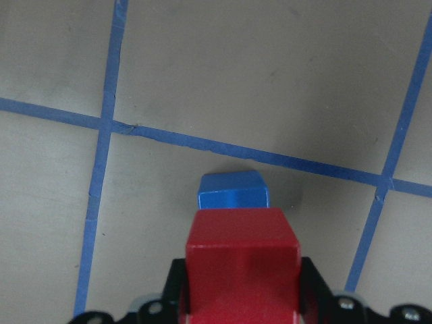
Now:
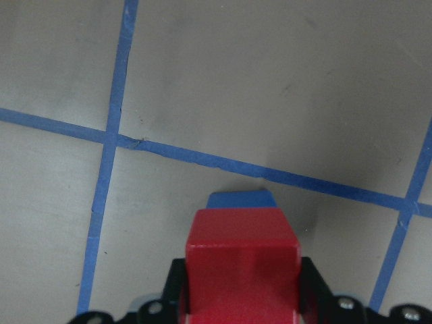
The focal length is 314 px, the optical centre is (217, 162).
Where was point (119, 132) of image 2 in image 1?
[114, 118]
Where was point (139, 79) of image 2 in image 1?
[132, 66]
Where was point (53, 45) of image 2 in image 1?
[46, 34]
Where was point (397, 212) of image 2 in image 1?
[375, 187]
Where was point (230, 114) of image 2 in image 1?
[220, 99]
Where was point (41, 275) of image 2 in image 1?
[41, 258]
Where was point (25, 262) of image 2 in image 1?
[25, 246]
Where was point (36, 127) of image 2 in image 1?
[32, 115]
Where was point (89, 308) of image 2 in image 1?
[88, 288]
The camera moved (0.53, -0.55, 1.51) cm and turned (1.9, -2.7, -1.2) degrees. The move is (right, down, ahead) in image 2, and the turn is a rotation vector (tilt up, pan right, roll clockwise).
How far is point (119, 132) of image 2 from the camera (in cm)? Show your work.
Same point in image 1: (114, 118)
Lens distortion: small
With the camera's turn undone = (114, 118) rotated by (-1.9, 2.7, 1.2) degrees = (131, 127)
Disparity in x = 131 - 119 = 12 px
Pixels from centre = 131 - 217 = -86 px
Depth = (focal length * move right - pixels from centre * move ahead) / disparity = (314 * 0.53 - (-86) * 1.51) / 12 = (166.42 - (-129.86)) / 12 = 296.28 / 12 = 24.7 cm
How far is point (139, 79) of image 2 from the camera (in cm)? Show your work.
Same point in image 1: (132, 66)
Lens distortion: small
With the camera's turn undone = (132, 66) rotated by (-1.9, 2.7, 1.2) degrees = (150, 77)
Disparity in x = 150 - 139 = 11 px
Pixels from centre = 150 - 217 = -67 px
Depth = (focal length * move right - pixels from centre * move ahead) / disparity = (314 * 0.53 - (-67) * 1.51) / 11 = (166.42 - (-101.17)) / 11 = 267.59 / 11 = 24.3 cm
